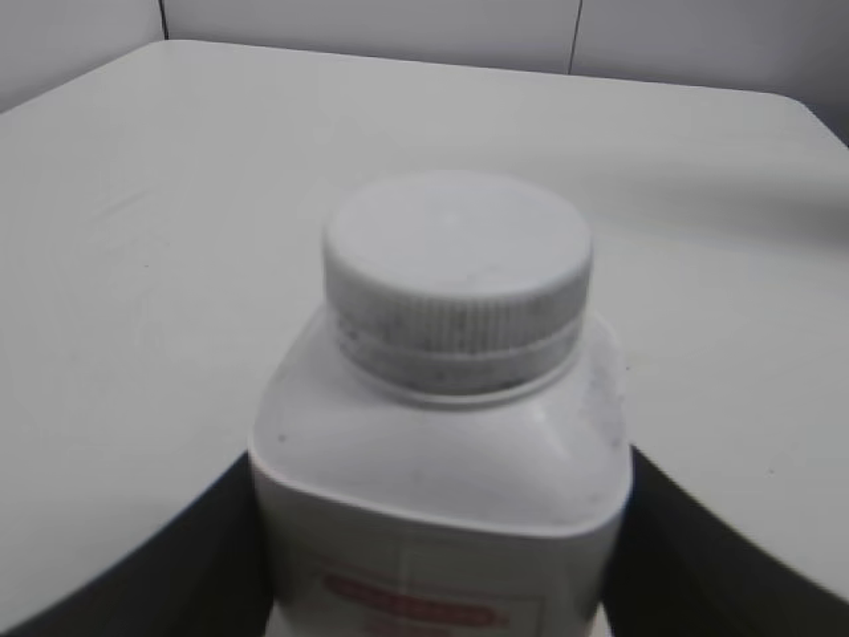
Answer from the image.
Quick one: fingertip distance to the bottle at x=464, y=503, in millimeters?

Measured from the fingertips, the bottle at x=464, y=503 is 35 mm away.

